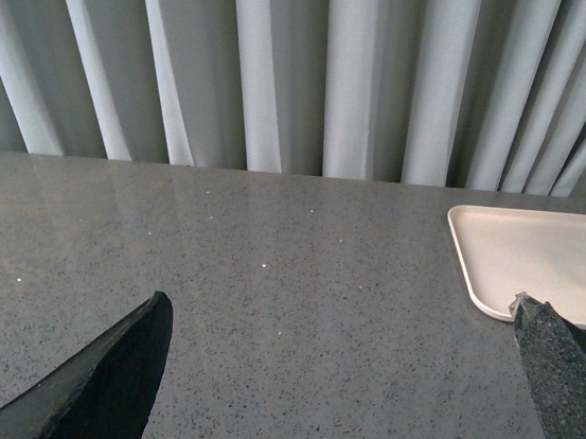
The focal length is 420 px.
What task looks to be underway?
It's not clear, since the open gripper is just over a mostly empty surface and isn't holding anything.

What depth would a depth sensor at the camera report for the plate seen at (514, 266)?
49.6 centimeters

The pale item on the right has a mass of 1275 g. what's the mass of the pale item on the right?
The pale item on the right has a mass of 1275 g.

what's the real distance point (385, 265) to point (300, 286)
10.8 centimeters

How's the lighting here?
Fairly even and soft

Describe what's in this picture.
A speckled dark grey surface with a pale, rounded-corner tray-like item at the right, a grey pleated curtain behind, and two dark gripper fingers at the lower edges.

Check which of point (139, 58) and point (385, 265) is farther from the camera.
point (139, 58)

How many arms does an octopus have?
An octopus has eight arms.

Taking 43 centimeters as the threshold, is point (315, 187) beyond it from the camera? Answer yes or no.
yes

